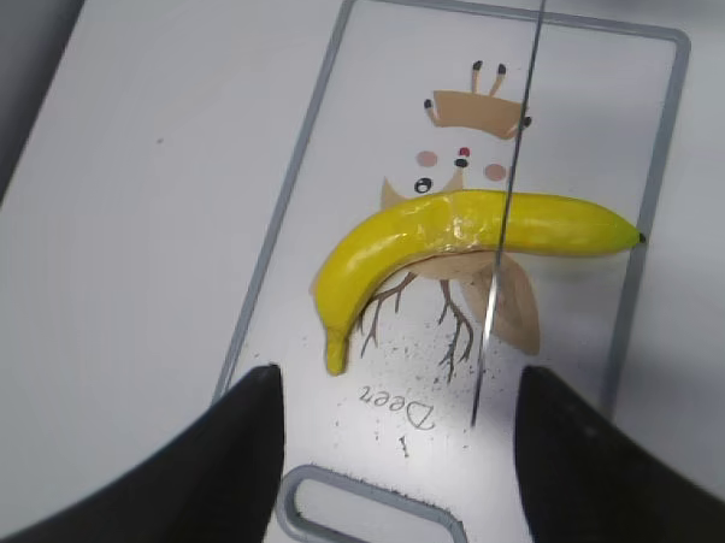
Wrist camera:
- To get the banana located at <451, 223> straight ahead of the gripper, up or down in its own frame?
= down
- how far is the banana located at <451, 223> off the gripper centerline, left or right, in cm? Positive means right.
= +2.9
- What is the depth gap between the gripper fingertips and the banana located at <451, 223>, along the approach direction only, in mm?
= 197
